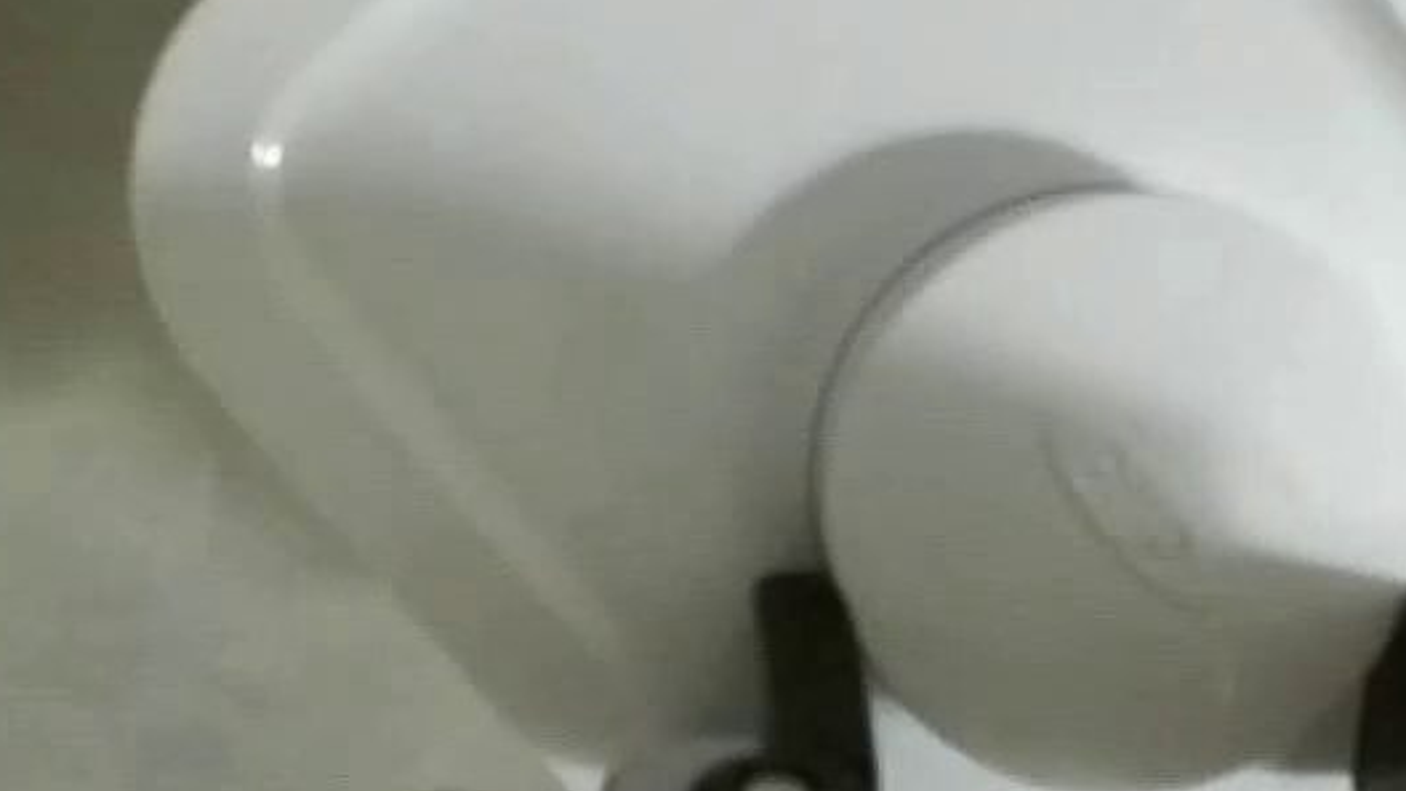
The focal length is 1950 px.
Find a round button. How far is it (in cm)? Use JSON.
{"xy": [1125, 454], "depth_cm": 16.3}
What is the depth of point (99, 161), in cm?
33.4
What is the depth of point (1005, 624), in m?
0.164
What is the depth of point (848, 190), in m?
0.168
